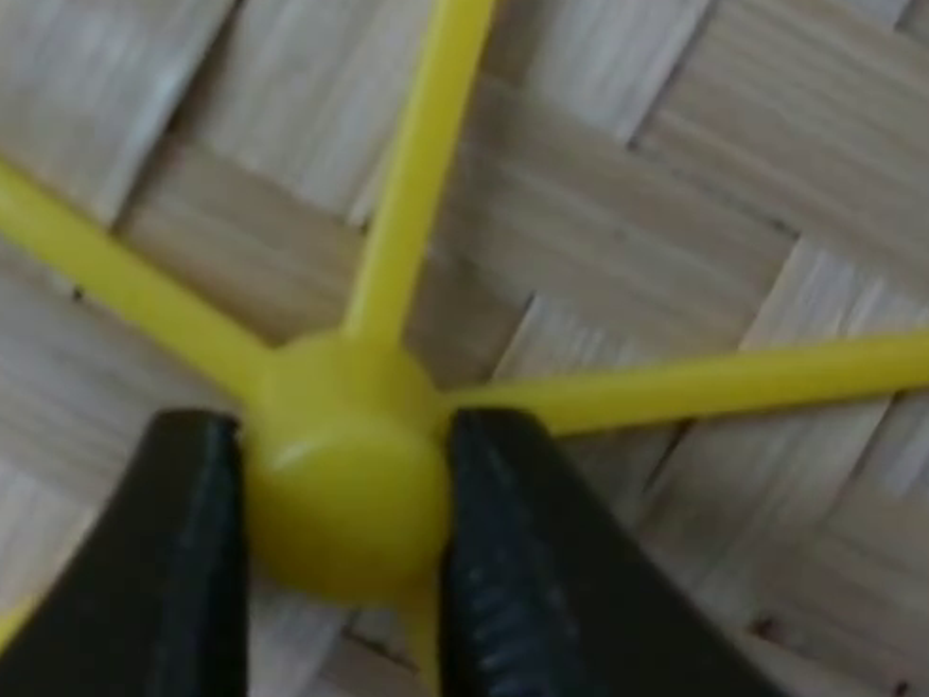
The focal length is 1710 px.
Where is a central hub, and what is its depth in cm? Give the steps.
Position in the image: (343, 415)
Endpoints: (342, 337), (351, 602)
Apparent span = sqrt((351 - 342)^2 + (602 - 337)^2) = 265 px
Actual span: about 1.7 cm
Distance = focal length * actual span / apparent span = 1710 * 1.7 / 265 = 11.0 cm
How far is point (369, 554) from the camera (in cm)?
10.8
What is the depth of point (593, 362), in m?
0.123
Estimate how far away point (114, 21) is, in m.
0.119
